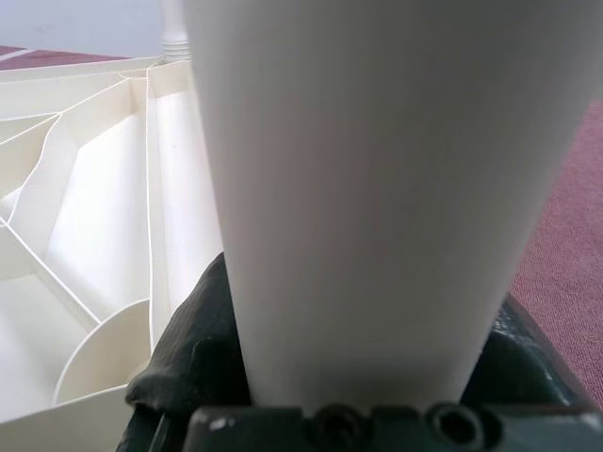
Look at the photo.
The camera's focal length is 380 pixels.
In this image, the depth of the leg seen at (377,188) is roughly 5.4 centimeters.
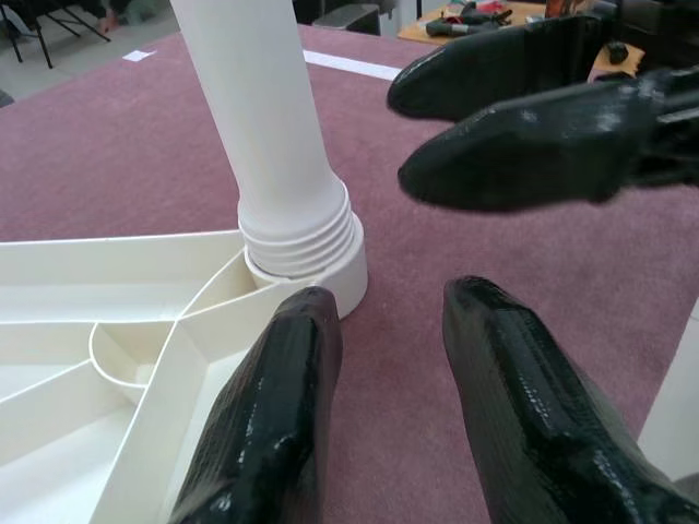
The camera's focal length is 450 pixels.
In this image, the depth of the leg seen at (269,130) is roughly 15.8 centimeters.
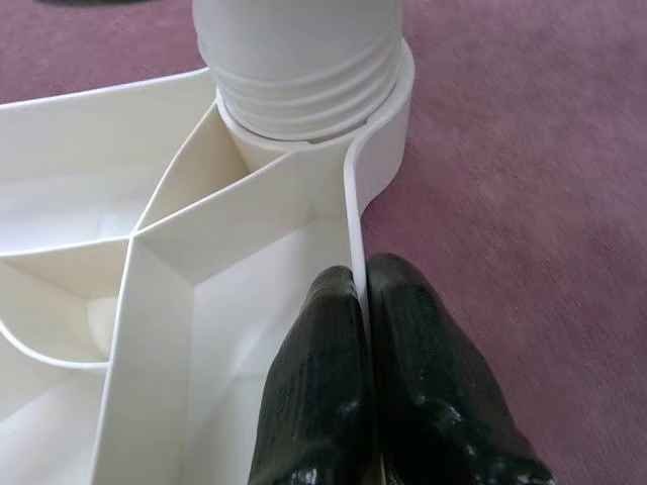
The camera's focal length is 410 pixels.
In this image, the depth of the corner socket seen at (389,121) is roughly 12.1 centimeters.
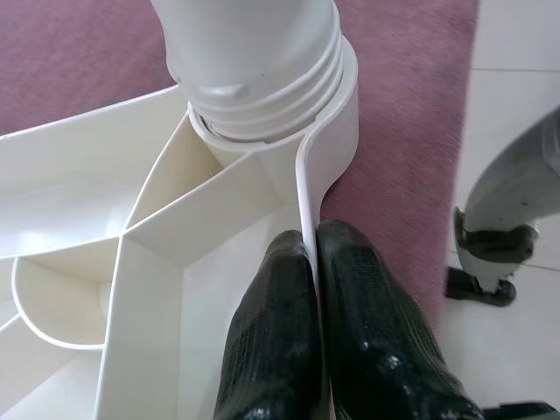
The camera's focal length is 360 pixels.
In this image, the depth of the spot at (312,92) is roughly 10.3 centimeters.
